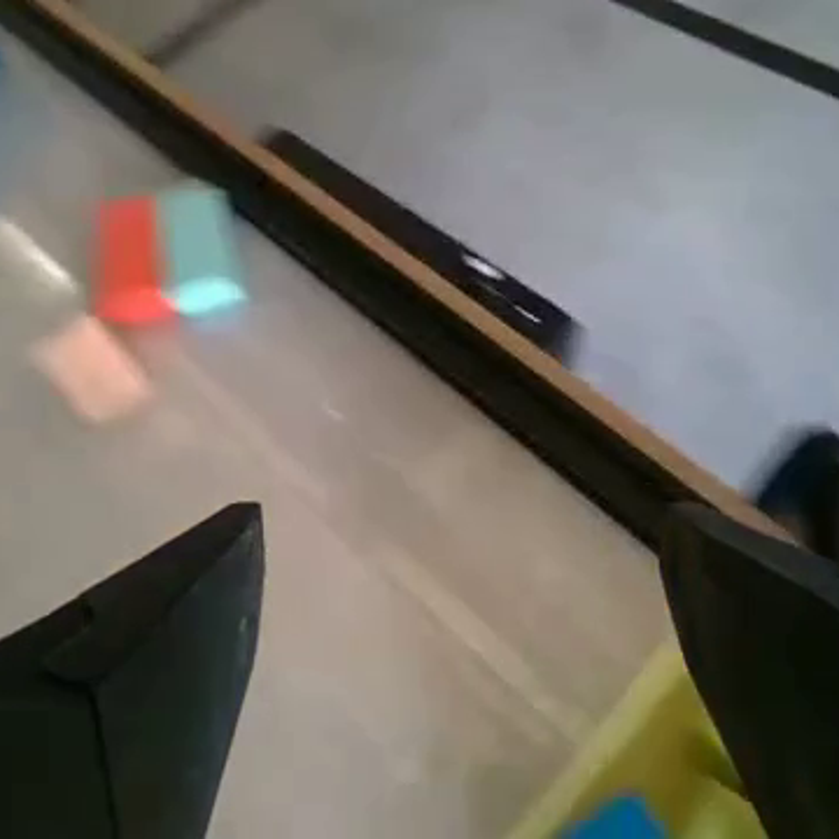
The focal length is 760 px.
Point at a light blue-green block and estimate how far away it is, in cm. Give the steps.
Position in the image: (206, 280)
Edge pixels: (163, 253), (235, 242)
Size in the image = sqrt((235 - 163)^2 + (253 - 242)^2) = 73 px
Actual size: about 3.3 cm
Distance from the camera = focal length * actual size / size in the image = 760 * 3.3 / 73 = 34.4 cm
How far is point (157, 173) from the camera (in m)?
0.39
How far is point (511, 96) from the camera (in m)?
1.52
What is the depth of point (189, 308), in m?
0.34
